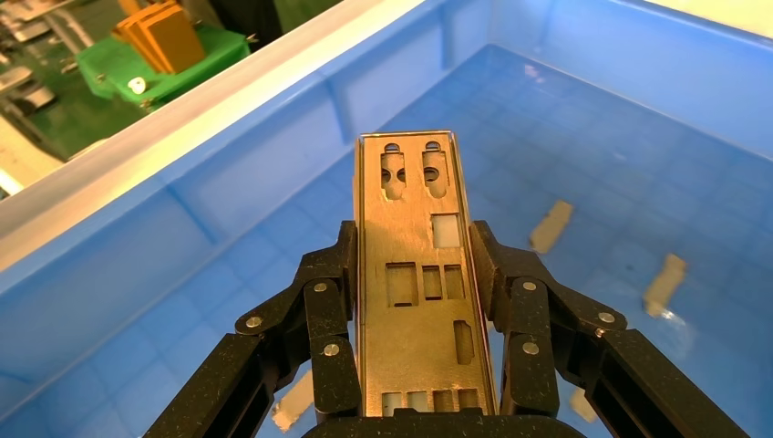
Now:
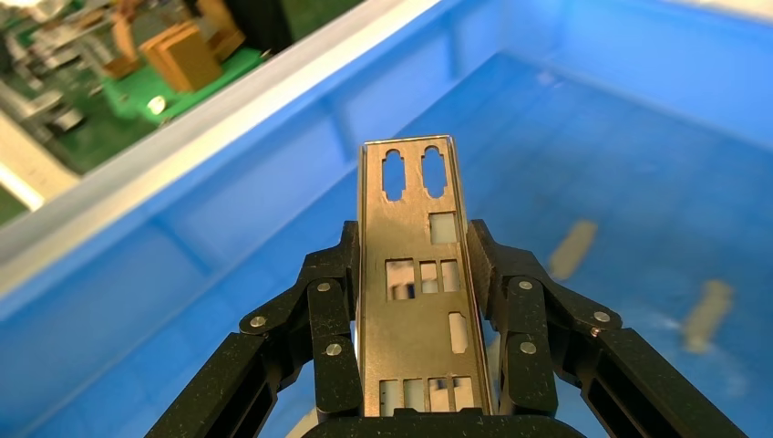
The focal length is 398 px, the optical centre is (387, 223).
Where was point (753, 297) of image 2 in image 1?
[704, 269]
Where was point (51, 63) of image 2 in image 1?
[18, 37]
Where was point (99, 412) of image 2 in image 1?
[114, 370]
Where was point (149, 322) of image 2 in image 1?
[158, 288]
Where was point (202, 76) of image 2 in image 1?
[185, 57]
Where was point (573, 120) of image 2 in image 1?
[555, 111]
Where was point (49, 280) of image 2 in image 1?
[72, 243]
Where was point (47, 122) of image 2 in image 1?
[16, 99]
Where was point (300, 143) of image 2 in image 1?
[303, 124]
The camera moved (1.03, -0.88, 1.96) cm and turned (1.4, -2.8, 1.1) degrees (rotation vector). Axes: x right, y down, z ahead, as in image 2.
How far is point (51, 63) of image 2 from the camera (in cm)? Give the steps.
Same point in image 1: (18, 37)
Lens distortion: small
With the camera's turn undone = (18, 37) rotated by (-1.4, 2.8, -1.1) degrees = (53, 63)
Parallax in x = 53 - 51 = 2 px, too small to triangulate
Depth by eye: about 261.4 cm
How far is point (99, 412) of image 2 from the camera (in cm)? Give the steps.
Same point in image 1: (114, 370)
Lens distortion: small
With the camera's turn undone = (114, 370) rotated by (-1.4, 2.8, -1.1) degrees = (142, 381)
Parallax in x = 142 - 99 = 43 px
Pixels from centre = 142 - 387 = -245 px
Depth = (focal length * move right - pixels from centre * move ahead) / parallax = (398 * 1.03 - (-245) * 1.96) / 43 = (409.94 - (-480.2)) / 43 = 890.14 / 43 = 20.7 cm
